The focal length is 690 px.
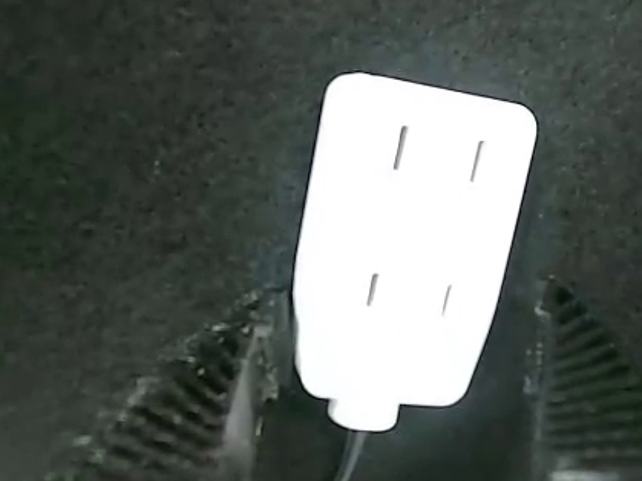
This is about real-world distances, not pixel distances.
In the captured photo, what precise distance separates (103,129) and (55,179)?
0.012 meters

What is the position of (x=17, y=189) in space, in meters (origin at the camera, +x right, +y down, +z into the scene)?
(-0.050, -0.008, 0.117)

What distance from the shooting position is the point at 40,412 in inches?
4.92

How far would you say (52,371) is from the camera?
0.406 ft

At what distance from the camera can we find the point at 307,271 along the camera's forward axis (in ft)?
0.369

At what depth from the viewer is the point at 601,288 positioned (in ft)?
0.419

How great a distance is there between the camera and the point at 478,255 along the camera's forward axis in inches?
4.24

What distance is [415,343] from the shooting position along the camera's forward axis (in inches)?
4.36

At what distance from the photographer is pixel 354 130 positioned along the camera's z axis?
0.355 ft

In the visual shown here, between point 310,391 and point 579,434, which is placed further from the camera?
point 310,391

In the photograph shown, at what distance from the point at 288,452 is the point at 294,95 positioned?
65mm

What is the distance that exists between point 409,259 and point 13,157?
0.218 feet

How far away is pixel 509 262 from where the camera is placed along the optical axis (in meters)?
0.125

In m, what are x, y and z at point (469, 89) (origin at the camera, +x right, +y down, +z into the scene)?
(0.026, -0.026, 0.118)

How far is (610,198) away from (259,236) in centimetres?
6.4

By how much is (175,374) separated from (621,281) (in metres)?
0.082

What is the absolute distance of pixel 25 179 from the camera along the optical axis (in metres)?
0.117

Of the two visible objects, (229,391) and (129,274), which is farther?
(129,274)

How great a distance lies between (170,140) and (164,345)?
3.6 cm

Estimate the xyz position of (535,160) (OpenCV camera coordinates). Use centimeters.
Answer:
(3.8, -1.4, 12.1)

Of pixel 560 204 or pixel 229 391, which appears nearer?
pixel 229 391
